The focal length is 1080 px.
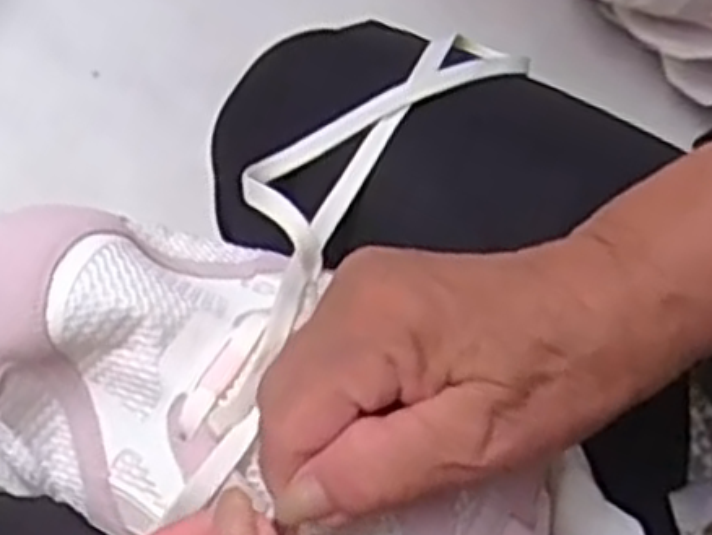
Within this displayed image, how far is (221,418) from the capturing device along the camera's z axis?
0.331 meters

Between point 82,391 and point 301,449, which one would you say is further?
point 82,391

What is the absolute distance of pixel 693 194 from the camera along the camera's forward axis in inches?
11.27

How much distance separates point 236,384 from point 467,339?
9.5 cm

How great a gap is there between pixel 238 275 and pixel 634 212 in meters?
0.147

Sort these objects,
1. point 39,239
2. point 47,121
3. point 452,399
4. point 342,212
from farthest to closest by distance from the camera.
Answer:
1. point 47,121
2. point 342,212
3. point 39,239
4. point 452,399

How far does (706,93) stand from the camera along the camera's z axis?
81.9cm

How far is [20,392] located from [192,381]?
0.194 feet

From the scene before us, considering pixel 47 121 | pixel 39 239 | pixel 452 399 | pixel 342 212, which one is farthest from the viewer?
pixel 47 121

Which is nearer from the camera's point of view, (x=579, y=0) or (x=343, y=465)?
(x=343, y=465)

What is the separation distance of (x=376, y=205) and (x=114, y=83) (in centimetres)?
47.0

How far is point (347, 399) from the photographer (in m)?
0.273

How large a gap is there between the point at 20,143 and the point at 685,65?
1.629 feet

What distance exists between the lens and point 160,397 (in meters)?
0.338

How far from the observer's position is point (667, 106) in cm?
83.7

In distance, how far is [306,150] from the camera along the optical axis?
0.410m

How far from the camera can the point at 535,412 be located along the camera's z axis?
0.894 feet

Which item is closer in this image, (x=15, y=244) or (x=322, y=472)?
(x=322, y=472)

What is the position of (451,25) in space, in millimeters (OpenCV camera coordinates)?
(77, -199, 891)

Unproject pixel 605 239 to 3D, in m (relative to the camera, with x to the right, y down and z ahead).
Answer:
(0.065, -0.008, 0.294)

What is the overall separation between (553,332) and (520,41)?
2.076 ft

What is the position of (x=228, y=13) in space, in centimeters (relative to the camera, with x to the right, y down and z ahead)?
(-10.2, -20.4, 85.5)

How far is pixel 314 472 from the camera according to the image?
0.278m
